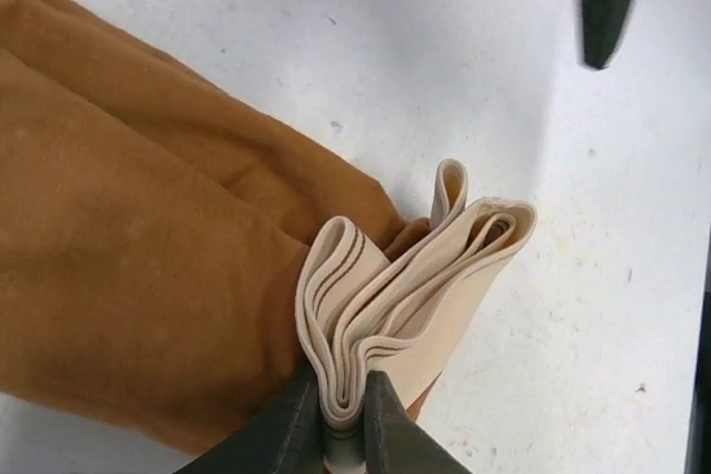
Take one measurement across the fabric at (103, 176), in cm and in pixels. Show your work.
Actual size ≈ 9.3 cm
Opposite edges: (33, 399), (145, 46)
Size in the image = √((145 - 33)² + (399 - 46)²) = 370 px
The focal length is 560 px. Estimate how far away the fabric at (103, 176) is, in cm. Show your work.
Distance from the camera = focal length × actual size / size in the image = 560 × 9.3 / 370 = 14.1 cm
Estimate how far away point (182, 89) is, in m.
0.146
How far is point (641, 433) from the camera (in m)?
0.238
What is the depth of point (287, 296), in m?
0.151
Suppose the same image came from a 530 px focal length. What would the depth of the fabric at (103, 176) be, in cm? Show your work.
Distance from the camera = focal length × actual size / size in the image = 530 × 9.3 / 370 = 13.3 cm
